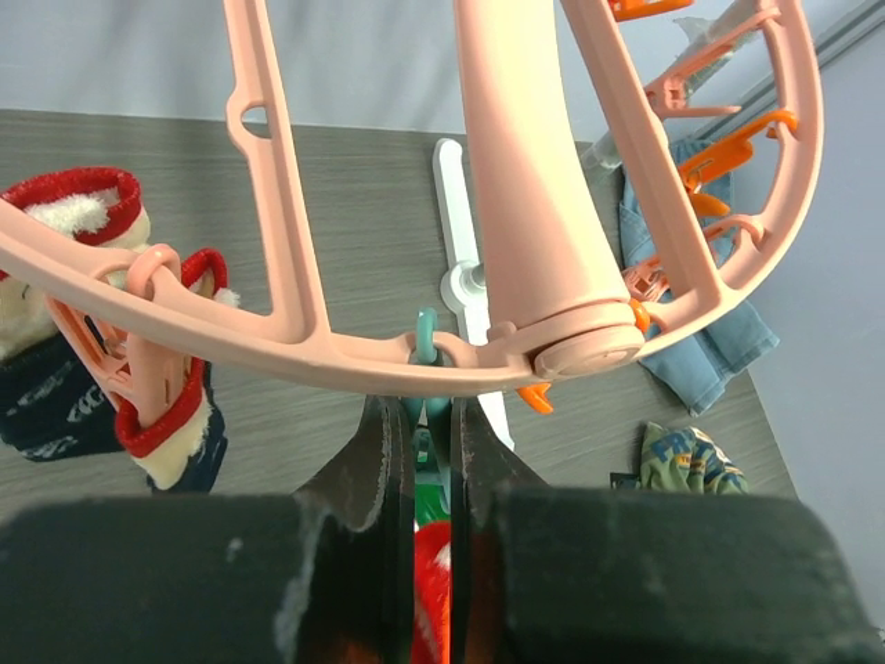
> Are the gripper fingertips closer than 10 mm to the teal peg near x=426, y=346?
nope
